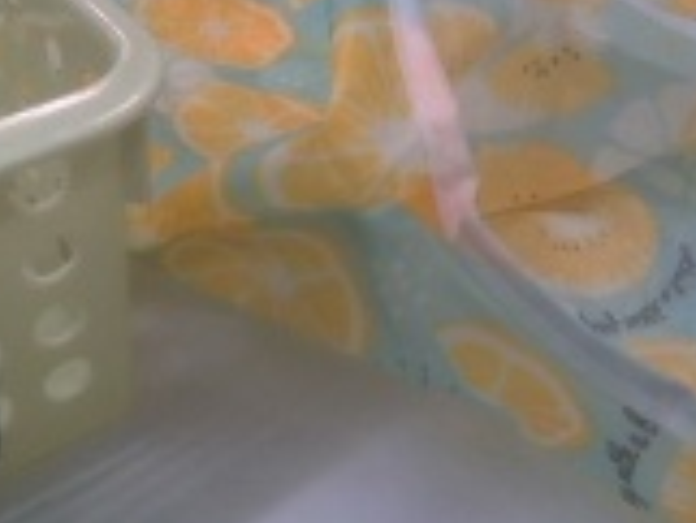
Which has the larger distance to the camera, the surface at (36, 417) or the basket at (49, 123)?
the surface at (36, 417)
